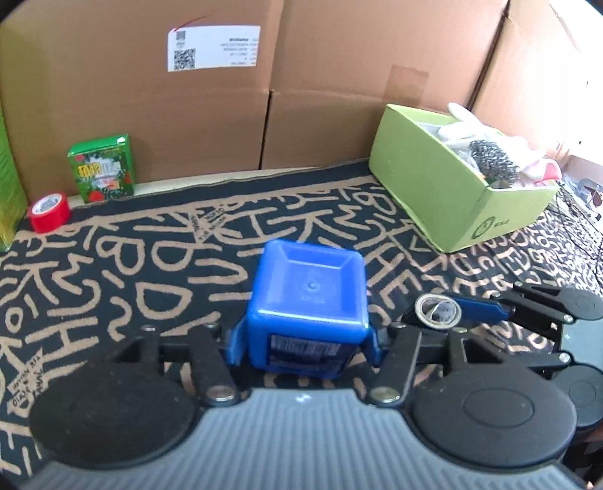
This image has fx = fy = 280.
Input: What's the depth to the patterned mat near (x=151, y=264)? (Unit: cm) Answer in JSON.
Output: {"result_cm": 18.3}
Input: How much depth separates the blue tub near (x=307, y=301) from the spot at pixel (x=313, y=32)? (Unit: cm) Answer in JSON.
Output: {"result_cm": 8.8}
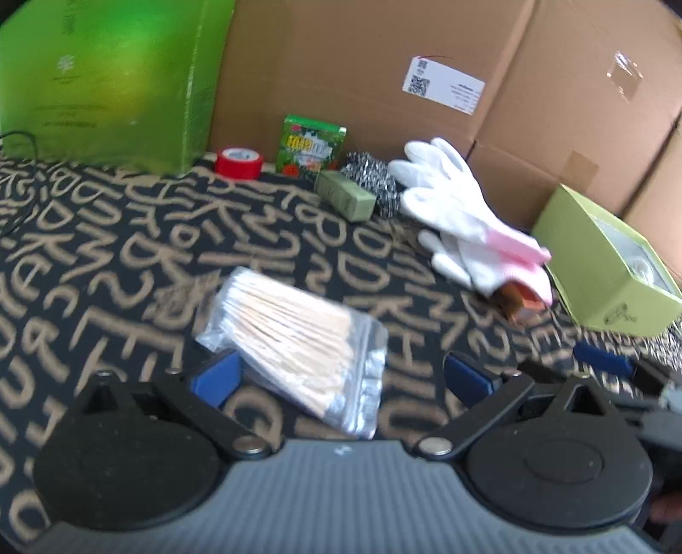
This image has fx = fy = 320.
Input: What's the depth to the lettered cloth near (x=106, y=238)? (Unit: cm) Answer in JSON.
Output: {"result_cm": 17.4}
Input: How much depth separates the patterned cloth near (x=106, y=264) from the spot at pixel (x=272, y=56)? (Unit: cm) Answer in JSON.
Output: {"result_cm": 7.6}
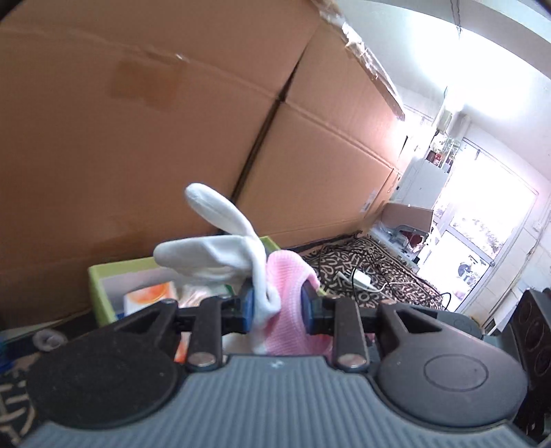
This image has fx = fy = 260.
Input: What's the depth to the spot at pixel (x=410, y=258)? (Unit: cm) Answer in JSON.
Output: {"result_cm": 110.7}
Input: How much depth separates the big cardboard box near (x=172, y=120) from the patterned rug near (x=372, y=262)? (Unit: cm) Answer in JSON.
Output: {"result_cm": 64.1}
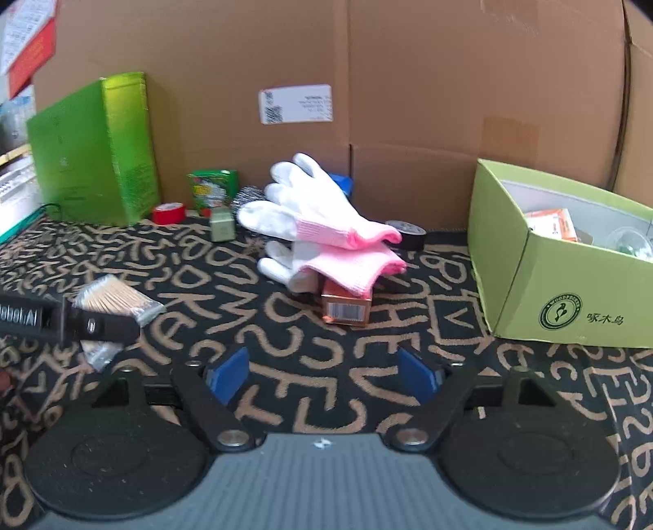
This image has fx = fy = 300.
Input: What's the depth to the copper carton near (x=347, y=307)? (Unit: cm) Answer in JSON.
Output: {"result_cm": 19.6}
